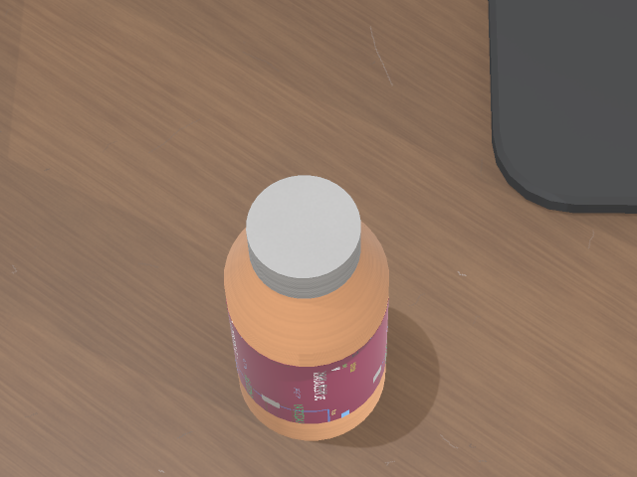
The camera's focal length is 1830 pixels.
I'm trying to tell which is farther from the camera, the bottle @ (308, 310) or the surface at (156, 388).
The surface at (156, 388)
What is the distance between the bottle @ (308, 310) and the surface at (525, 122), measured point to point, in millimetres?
Approximately 141 mm
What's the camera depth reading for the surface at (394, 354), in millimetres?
Approximately 570 mm
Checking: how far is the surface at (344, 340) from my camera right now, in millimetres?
Approximately 495 mm
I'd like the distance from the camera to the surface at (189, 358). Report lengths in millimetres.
Approximately 571 mm
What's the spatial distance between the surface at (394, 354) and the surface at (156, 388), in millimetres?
Approximately 75 mm
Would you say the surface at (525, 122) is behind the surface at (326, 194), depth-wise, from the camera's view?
Yes
